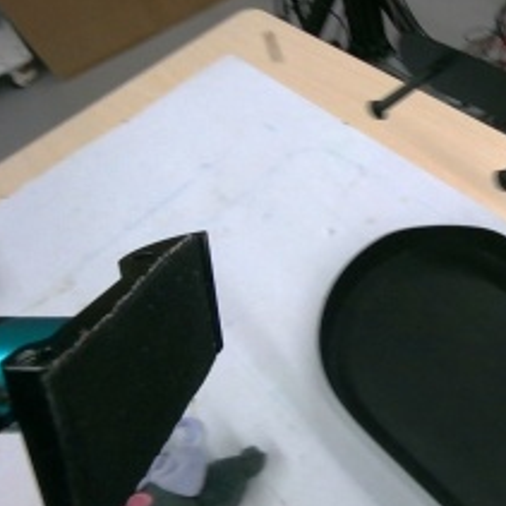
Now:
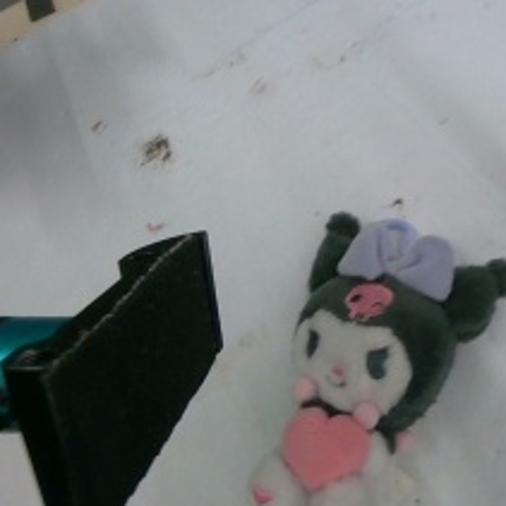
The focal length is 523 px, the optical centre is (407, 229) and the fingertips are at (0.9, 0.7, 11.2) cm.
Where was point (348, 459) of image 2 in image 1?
out of view
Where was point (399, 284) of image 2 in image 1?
[157, 491]
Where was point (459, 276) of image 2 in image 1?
[213, 472]
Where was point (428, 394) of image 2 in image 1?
out of view
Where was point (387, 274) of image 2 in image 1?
[150, 483]
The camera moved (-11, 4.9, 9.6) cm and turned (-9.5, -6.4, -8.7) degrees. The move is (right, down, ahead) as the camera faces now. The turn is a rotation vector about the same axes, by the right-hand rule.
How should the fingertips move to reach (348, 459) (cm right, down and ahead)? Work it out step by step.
In image 1: out of view, so can't triangulate
Depth ≈ 17.5 cm
Right of the camera = (x - centre x) * depth / focal length = (348 - 407) * 17.5 / 523 = -2.0 cm
Down from the camera = (y - centre y) * depth / focal length = (459 - 229) * 17.5 / 523 = 7.7 cm
From the fingertips = (right, down, depth) - fingertips = (-2.0, 7.7, 17.5) - (0.9, 0.7, 11.2) = (-2.9, 7.0, 6.3) cm
Would the fingertips close on that exact spot? no
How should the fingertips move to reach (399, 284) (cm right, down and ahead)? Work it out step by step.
In image 1: (157, 491)
Lens distortion: small
Corrected for the turn = (157, 491) rotated by (9.5, 6.4, 8.7) degrees = (211, 349)
Disparity in x = 211 - 399 = -188 px
Pixels from centre = 211 - 407 = -196 px
Depth = (focal length * move right - pixels from centre * move ahead) / disparity = (523 * (-11) - (-196) * 9.6) / (-188) = (-5753 - (-1881.6)) / (-188) = -3871.4 / (-188) = 20.6 cm
Right of the camera = (x - centre x) * depth / focal length = (399 - 407) * 20.6 / 523 = -0.3 cm
Down from the camera = (y - centre y) * depth / focal length = (284 - 229) * 20.6 / 523 = 2.2 cm
From the fingertips = (right, down, depth) - fingertips = (-0.3, 2.2, 20.6) - (0.9, 0.7, 11.2) = (-1.2, 1.5, 9.4) cm
Would the fingertips close on that exact spot? no
